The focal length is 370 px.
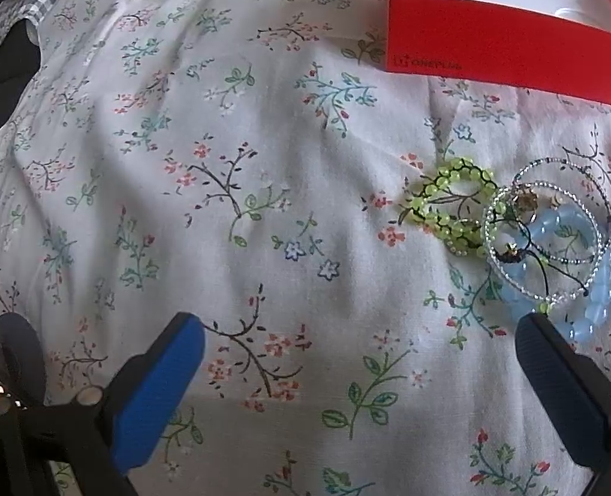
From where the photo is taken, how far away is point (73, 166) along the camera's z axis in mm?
229

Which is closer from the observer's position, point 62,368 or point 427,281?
point 427,281

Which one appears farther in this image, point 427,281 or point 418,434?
point 427,281

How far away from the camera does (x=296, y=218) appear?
0.171 metres

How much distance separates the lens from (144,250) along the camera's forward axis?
0.605 feet

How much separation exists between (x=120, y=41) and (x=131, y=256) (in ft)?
0.805

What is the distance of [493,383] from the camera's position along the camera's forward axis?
0.425 ft

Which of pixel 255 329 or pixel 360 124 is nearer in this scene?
pixel 255 329

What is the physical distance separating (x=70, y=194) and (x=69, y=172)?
21mm

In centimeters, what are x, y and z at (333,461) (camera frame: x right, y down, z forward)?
(0.8, 8.4, 12.7)

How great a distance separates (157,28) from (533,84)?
0.324 metres

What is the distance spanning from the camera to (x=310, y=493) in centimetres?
12.4

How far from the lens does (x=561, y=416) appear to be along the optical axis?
6.9 cm

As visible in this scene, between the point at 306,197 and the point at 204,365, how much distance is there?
9.1 cm

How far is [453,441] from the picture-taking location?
0.123 metres

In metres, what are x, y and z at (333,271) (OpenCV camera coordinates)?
(0.012, 0.010, 0.159)

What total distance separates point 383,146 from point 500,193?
0.063 meters

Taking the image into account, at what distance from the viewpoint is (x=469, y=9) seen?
145 mm

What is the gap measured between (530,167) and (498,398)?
11.8cm

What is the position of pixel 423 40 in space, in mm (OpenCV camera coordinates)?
(62, -114, 172)

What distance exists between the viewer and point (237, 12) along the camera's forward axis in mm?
245
